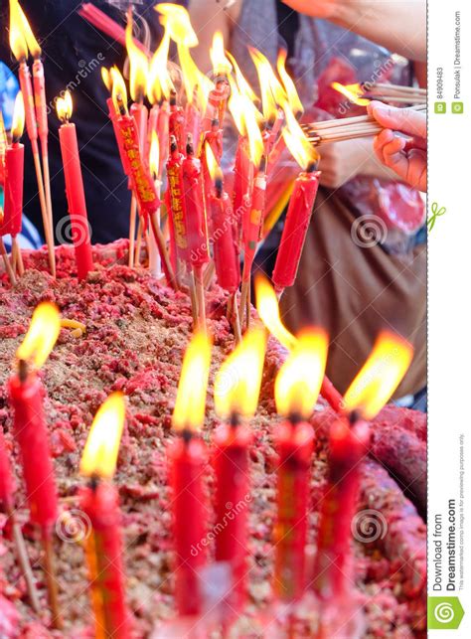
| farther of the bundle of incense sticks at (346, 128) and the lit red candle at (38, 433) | the bundle of incense sticks |
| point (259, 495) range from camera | 853 millimetres |
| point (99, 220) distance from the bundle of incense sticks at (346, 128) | 550 millimetres |
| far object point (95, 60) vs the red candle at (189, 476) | point (95, 60) |
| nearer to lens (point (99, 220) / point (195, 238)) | point (195, 238) |
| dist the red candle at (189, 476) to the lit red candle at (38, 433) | 119 millimetres |
